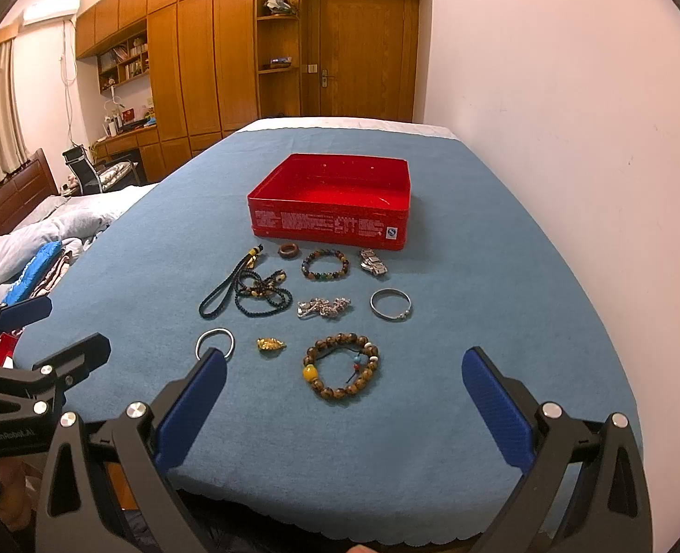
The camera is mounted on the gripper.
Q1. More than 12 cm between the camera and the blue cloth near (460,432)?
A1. yes

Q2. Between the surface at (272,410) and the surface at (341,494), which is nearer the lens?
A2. surface at (341,494)

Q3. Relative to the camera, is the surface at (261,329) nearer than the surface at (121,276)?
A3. yes

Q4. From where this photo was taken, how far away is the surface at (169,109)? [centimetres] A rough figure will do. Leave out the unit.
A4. 194

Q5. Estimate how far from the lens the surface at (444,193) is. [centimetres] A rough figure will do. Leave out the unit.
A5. 58

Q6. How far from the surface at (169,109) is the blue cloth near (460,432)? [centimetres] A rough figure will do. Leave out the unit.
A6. 293

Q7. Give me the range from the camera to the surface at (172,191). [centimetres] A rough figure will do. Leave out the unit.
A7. 61

